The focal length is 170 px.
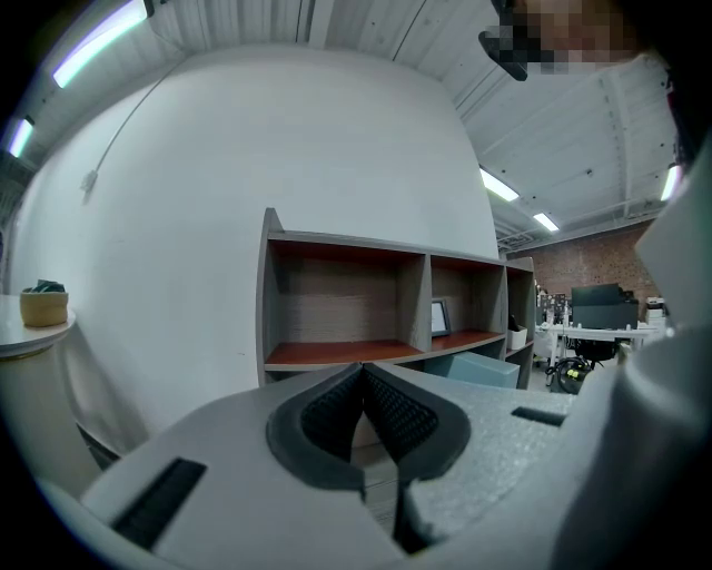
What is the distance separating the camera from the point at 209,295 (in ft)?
1.03

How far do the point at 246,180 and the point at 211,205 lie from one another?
10.9 cm

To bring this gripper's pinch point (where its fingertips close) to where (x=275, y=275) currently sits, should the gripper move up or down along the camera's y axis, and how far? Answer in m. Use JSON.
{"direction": "up", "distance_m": 0.068}

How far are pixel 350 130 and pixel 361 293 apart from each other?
541 millimetres

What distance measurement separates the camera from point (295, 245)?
284 mm

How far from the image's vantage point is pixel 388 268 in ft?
1.43

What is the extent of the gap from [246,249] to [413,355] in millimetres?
426

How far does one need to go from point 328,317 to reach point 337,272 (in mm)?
111

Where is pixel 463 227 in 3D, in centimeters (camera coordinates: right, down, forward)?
(39.0, -20.6, 54.4)

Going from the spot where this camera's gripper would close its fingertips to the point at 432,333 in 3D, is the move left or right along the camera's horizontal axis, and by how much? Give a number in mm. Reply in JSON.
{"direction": "right", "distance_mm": 192}

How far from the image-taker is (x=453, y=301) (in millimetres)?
487

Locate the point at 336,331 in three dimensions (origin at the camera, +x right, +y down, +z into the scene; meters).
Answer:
(-0.050, 0.113, 0.385)

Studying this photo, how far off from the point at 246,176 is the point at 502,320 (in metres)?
0.82

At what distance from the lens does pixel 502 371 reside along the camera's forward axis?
221mm

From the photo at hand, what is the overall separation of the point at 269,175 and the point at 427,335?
0.54 m

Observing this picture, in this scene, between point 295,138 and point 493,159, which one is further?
point 493,159

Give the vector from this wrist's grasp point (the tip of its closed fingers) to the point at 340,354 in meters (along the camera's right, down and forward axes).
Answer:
(-0.039, 0.081, 0.190)

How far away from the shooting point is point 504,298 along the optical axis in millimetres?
393

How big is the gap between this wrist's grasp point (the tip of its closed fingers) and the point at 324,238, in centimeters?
21.9

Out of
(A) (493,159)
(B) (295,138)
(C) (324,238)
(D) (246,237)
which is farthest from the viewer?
(A) (493,159)

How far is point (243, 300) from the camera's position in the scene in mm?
336

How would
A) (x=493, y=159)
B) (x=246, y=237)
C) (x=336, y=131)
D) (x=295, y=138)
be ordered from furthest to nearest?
(x=493, y=159)
(x=336, y=131)
(x=295, y=138)
(x=246, y=237)

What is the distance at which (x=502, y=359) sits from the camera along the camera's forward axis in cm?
37.5

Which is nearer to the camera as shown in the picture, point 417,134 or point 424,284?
point 424,284

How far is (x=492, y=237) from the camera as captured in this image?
1.967ft

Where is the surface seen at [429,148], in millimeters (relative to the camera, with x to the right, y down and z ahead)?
(295, -550, 544)

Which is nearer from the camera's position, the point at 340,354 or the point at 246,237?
the point at 340,354
